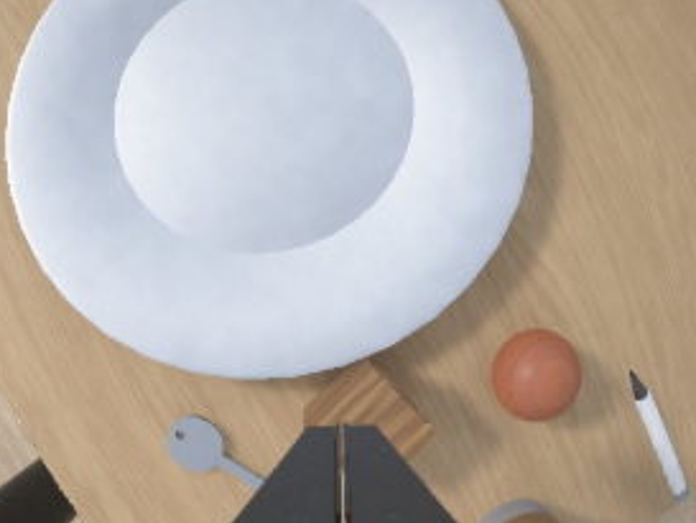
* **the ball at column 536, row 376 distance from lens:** 17 centimetres.
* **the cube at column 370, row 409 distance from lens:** 17 centimetres.
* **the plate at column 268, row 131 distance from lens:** 20 centimetres.
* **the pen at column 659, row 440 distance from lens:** 21 centimetres.
